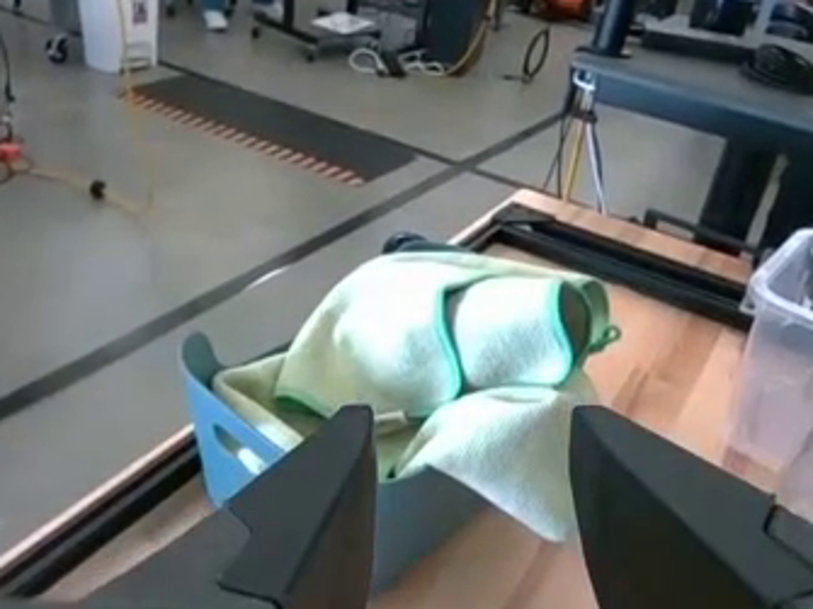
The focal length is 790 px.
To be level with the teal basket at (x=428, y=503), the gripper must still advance 291 millimeters.
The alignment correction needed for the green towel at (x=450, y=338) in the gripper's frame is 16 millimeters right and 132 millimeters down.
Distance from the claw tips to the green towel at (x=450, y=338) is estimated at 376 millimeters.
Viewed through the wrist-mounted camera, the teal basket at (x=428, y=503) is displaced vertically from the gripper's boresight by 210 millimeters down.
